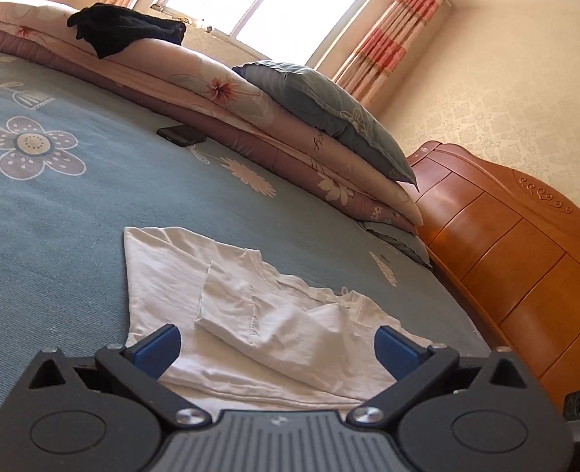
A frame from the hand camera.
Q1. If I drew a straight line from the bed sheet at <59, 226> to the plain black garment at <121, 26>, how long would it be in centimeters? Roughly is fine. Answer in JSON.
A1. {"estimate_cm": 62}

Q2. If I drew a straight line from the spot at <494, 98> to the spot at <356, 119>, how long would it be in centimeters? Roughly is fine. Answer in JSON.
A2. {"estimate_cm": 128}

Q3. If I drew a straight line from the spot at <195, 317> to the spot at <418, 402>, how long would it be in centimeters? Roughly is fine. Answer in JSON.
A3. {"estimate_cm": 21}

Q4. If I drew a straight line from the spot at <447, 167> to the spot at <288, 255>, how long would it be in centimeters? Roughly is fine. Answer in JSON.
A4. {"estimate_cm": 138}

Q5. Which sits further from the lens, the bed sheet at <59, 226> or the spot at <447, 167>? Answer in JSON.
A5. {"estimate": "spot at <447, 167>"}

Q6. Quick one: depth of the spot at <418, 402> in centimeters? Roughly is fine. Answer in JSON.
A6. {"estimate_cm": 6}

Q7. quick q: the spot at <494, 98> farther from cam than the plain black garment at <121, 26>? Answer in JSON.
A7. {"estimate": true}

